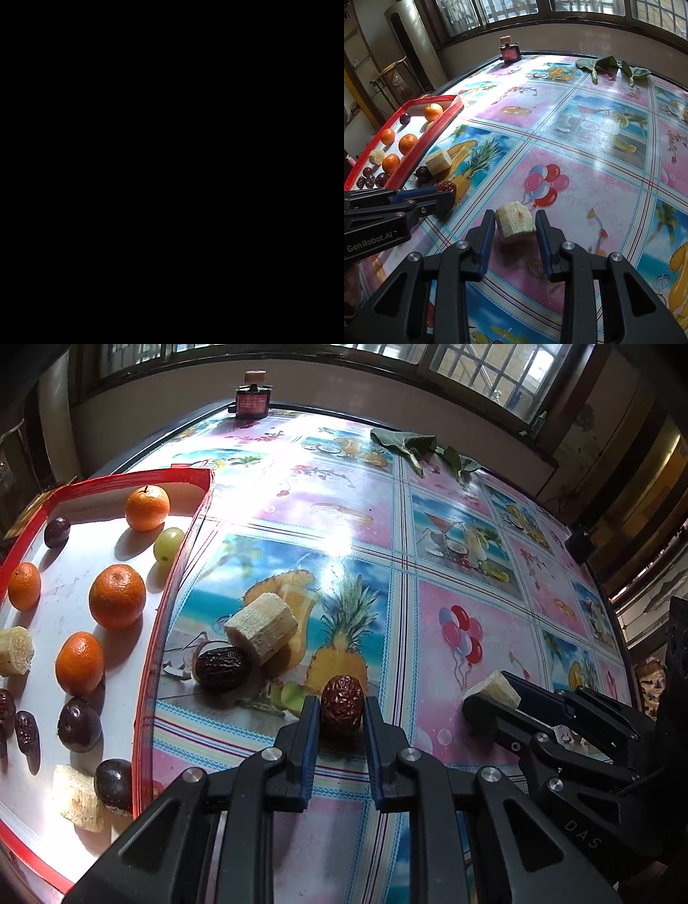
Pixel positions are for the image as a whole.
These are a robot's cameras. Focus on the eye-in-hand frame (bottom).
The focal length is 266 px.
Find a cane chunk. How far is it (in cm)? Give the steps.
Location: (261, 625)
Edges: (240, 647), (287, 604)
Size in pixels = √((287 - 240)² + (647 - 604)²) = 64 px
Physical size ≈ 3.0 cm
Depth = focal length × physical size / size in pixels = 266 × 3.0 / 64 = 12.5 cm
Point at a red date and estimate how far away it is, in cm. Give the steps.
Location: (342, 702)
Edges: (339, 738), (344, 674)
Size in pixels = √((344 - 339)² + (738 - 674)²) = 64 px
Physical size ≈ 3.0 cm
Depth = focal length × physical size / size in pixels = 266 × 3.0 / 64 = 12.5 cm
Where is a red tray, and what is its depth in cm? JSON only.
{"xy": [170, 594], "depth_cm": 12.2}
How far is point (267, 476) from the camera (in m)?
0.220
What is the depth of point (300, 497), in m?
0.211
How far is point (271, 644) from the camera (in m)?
0.122
